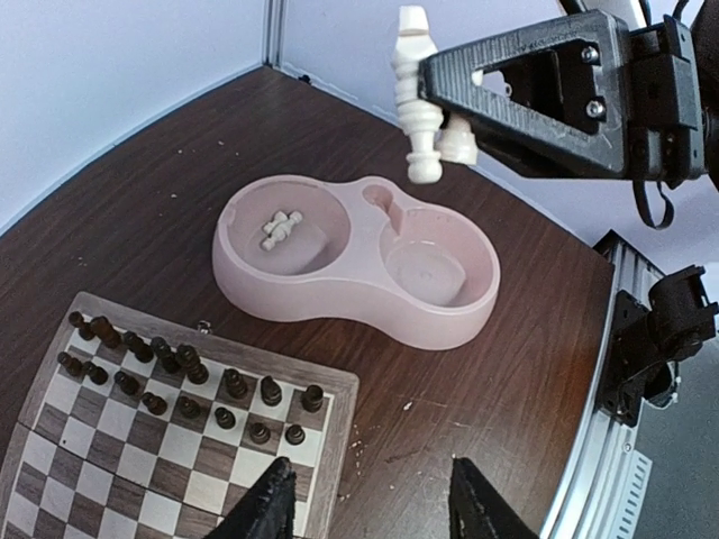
The pawn @ (73, 365) lies ahead of the gripper tips, along the gripper axis, by 5.3 in.
The fingertips will meet the board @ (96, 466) after a gripper-frame move of 8.7 in left, 5.6 in down and 3.0 in forward.
The forward distance from the fingertips along the tool axis to the pink double bowl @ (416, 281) is 12.0 in.
The side offset from the fingertips to the pink double bowl works out to 1.8 in right.
The arm's lateral step to align the jaws with the pawn @ (73, 365) is 10.1 in left.
